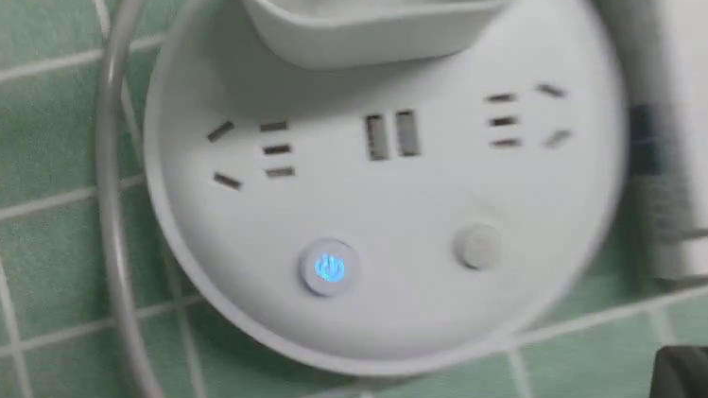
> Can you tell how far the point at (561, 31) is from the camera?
Around 0.250 m
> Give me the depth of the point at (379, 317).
Around 0.244 m
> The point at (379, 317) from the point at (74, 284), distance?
Around 0.097 m
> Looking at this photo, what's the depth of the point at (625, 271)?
Around 0.279 m
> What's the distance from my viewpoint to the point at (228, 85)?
Around 0.241 m
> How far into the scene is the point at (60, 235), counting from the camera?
Around 0.269 m
